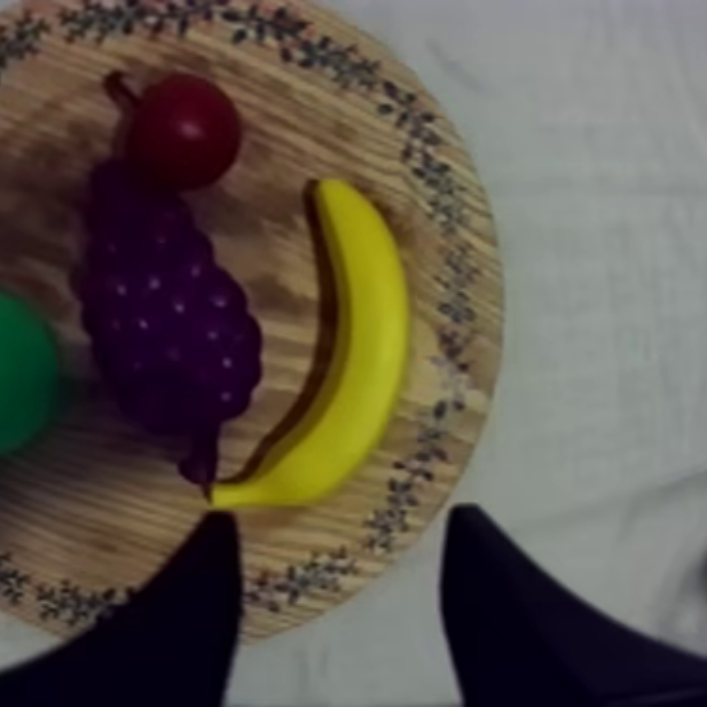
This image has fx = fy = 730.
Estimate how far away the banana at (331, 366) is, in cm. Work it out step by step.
True span: about 13.5 cm
Edge pixels: (285, 504), (382, 218)
Span in pixels = sqrt((382 - 285)^2 + (504 - 218)^2) = 302 px
Depth = focal length * true span / span in pixels = 730 * 13.5 / 302 = 32.6 cm
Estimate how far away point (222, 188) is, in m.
0.329
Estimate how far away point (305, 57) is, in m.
0.323
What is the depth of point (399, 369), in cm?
31.8
